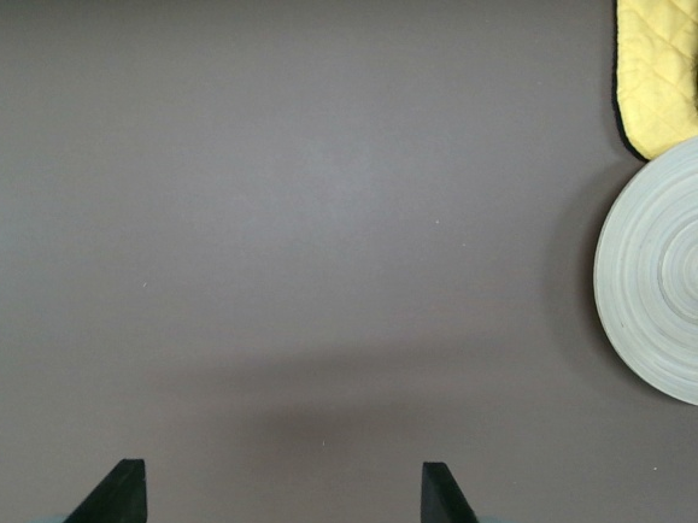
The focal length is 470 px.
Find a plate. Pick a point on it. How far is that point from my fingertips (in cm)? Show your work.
Where the fingertips would meet: at (286, 471), depth ≈ 16.4 cm
Plate: at (645, 268), depth ≈ 50.1 cm
Ahead = object depth − fingertip depth = 50.1 − 16.4 = 33.7 cm
Right of the fingertips ≈ 36.7 cm
Down from the fingertips ≈ -9.1 cm
Distance = √(ahead² + right² + down²) = √(33.7² + 36.7² + (-9.1)²) = 50.6 cm
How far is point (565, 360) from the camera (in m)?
0.532
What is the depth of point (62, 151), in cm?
52.7
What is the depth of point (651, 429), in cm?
53.6
